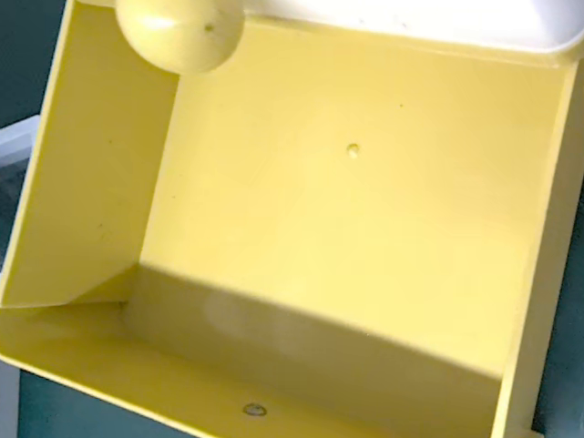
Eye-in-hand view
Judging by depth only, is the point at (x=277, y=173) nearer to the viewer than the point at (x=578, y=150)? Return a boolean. false
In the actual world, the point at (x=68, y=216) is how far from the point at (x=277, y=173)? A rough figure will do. 3 in
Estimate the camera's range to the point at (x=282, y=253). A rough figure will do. 11 in
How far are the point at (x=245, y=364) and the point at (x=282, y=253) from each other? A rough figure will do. 2 in
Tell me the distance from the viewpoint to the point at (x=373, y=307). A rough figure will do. 10 in
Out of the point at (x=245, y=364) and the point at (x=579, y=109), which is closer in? the point at (x=579, y=109)
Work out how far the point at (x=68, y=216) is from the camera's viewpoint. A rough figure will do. 11 in
